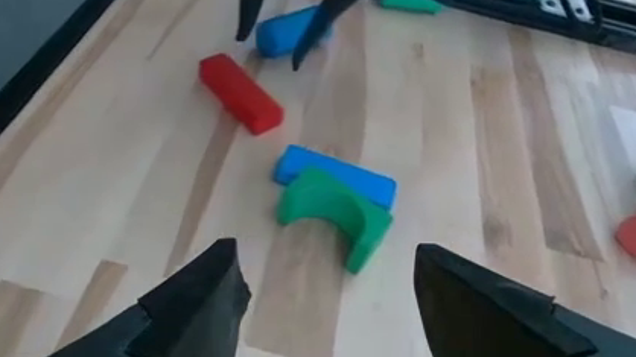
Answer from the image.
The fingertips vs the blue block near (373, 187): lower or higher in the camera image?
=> Lower
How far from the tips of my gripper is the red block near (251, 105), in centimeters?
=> Roughly 25.4cm
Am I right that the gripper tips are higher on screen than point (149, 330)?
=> Yes
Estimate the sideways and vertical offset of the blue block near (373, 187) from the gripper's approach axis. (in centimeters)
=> 4.5cm right / 6.2cm down
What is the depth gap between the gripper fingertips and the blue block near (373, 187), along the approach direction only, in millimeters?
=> Roughly 197mm
